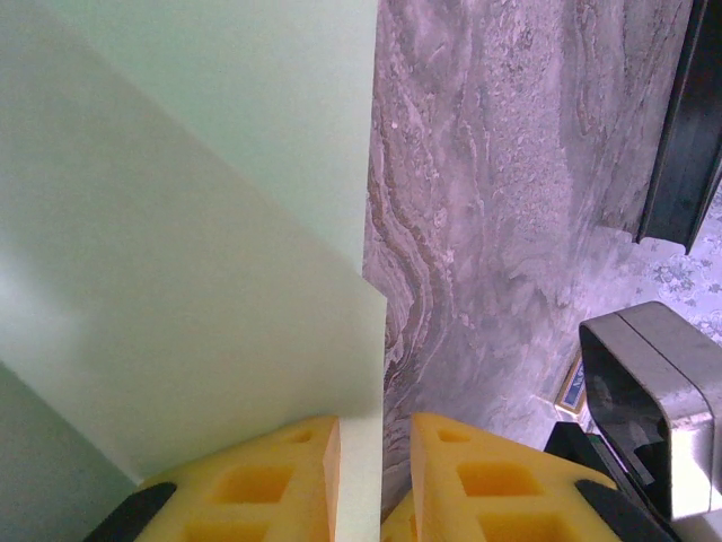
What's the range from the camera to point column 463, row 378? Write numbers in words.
seventeen centimetres
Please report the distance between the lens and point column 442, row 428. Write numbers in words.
eight centimetres
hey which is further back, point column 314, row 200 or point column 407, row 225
point column 407, row 225
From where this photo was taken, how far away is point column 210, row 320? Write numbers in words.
seven centimetres
